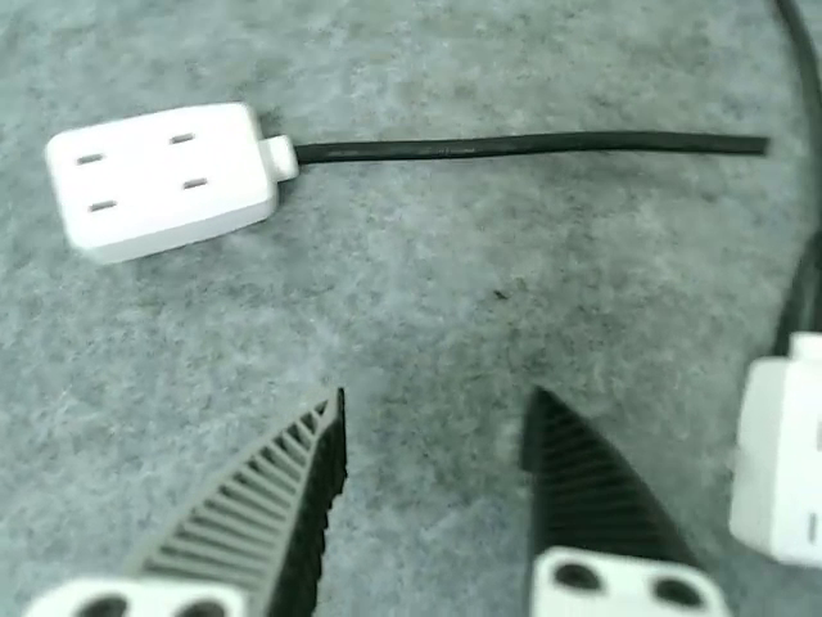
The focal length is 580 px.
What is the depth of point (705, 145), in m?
0.167
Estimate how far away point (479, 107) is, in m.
0.170
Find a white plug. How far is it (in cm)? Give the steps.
Position in the image: (152, 183)
Edge pixels: (59, 204), (292, 146)
Apparent span = √((292 − 59)² + (204 − 146)²) = 240 px
Actual span ≈ 5.8 cm
Distance = focal length × actual span / apparent span = 580 × 5.8 / 240 = 14.0 cm
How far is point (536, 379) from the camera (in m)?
0.158
